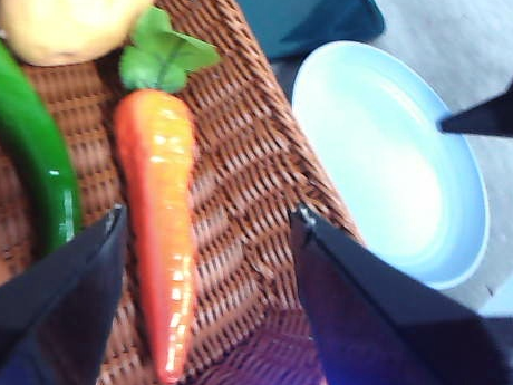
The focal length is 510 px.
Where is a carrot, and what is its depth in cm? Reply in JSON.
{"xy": [153, 122], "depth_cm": 26.0}
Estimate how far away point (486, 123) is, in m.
0.362
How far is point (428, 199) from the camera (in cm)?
42.8
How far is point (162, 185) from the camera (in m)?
0.254
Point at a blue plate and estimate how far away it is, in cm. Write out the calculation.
Pixel: (408, 181)
Edges: (333, 44), (465, 279)
Span in the image = √((465 − 333)² + (279 − 44)²) = 270 px
Physical span ≈ 21.0 cm
Depth = focal length × physical span / span in the image = 510 × 21.0 / 270 = 39.7 cm
